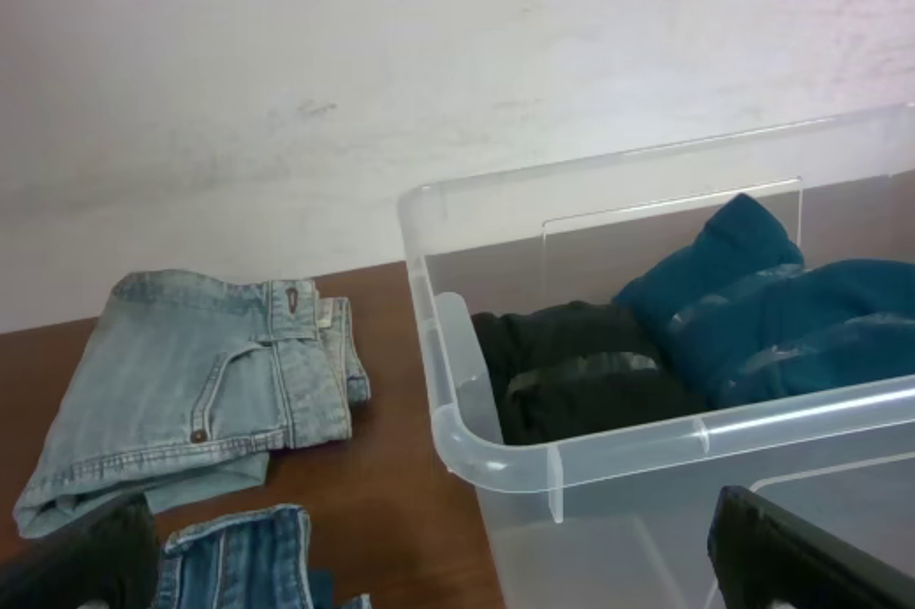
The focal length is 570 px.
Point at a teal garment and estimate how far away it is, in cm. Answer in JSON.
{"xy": [743, 245], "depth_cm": 35.6}
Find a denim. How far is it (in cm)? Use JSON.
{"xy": [219, 379], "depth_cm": 39.2}
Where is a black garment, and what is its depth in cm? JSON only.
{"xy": [583, 381], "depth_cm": 31.3}
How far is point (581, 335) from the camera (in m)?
0.35
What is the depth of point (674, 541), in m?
0.21
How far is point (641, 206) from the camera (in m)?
0.40
